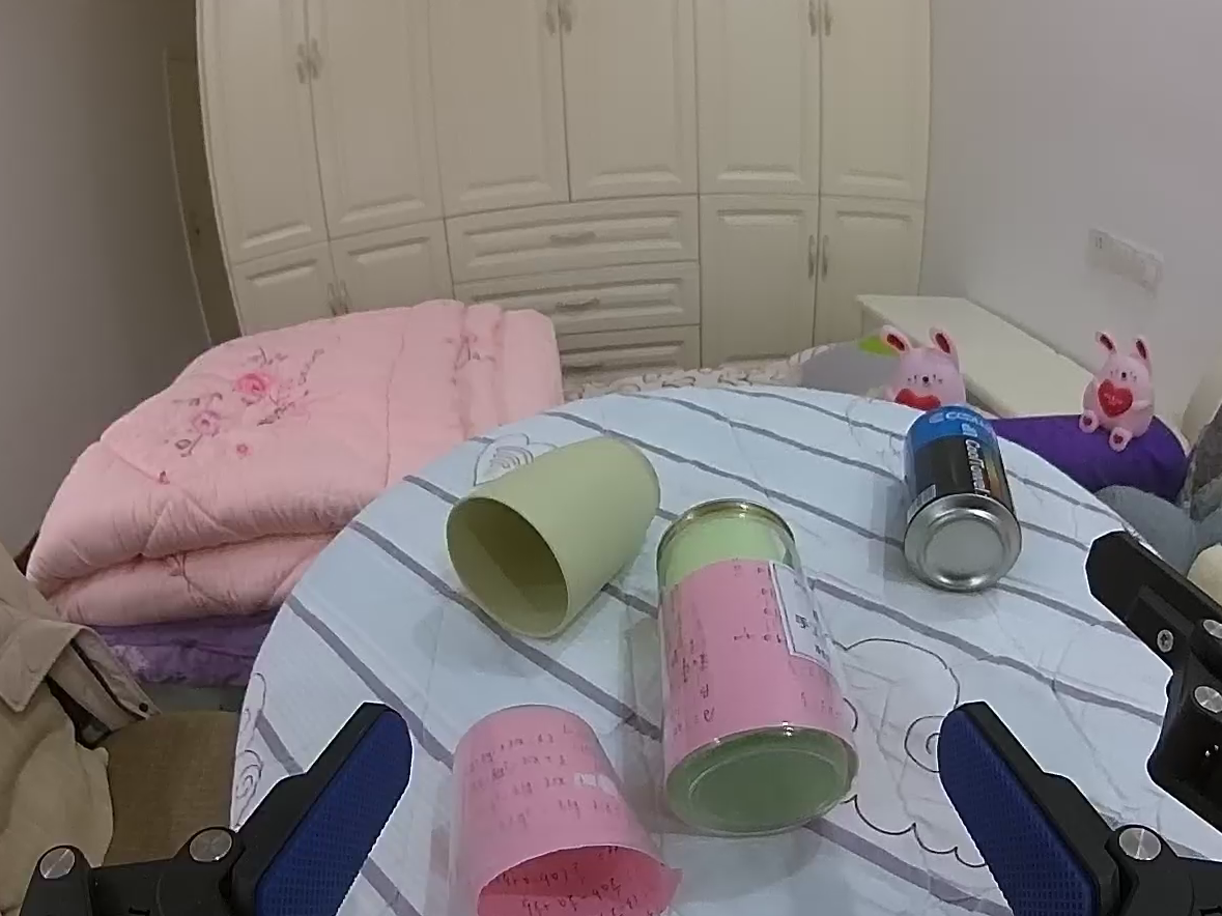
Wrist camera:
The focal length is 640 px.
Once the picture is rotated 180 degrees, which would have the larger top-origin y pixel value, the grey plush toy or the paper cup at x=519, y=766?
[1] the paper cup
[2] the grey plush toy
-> [2] the grey plush toy
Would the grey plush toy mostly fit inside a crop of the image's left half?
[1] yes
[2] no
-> [2] no
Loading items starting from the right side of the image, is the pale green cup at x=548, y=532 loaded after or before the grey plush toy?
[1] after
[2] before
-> [1] after
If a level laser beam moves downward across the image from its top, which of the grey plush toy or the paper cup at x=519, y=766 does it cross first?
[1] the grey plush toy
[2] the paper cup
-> [1] the grey plush toy
